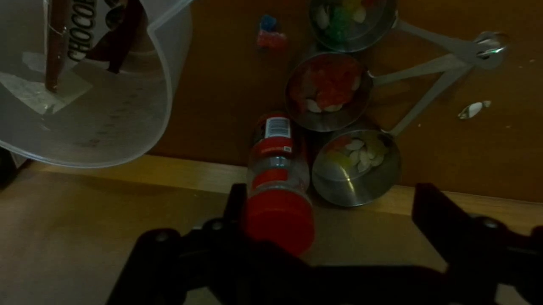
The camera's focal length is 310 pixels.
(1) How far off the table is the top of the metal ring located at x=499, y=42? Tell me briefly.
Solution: It reaches 4 cm.
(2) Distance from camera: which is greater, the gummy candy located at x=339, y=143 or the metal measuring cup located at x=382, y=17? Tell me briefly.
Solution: My answer is the gummy candy.
